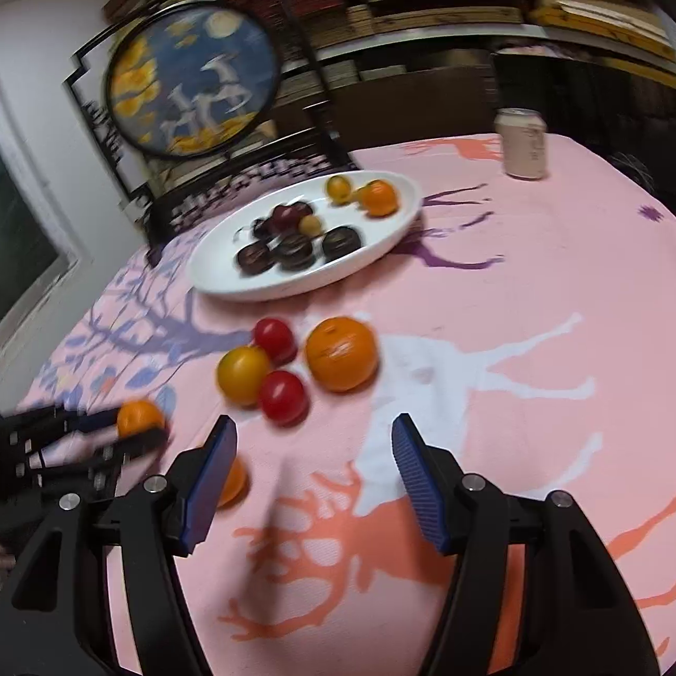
- In the actual world, the thing at (194, 81) is how far from the drink can at (524, 143) (m)? Number only.
= 0.490
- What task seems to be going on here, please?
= Sorting or moving fruit
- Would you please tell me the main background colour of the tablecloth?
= Pink
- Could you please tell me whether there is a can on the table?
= Yes, there is a can on the table.
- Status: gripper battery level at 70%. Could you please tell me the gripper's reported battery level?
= The gripper's battery level is reported as 70%.
- Would you mind estimating how wide the orange at (342, 354) is (m)? Number only.
= 0.042
- How far is the orange at (342, 354) located from the plate at (222, 273) (m)? Number only.
= 0.215
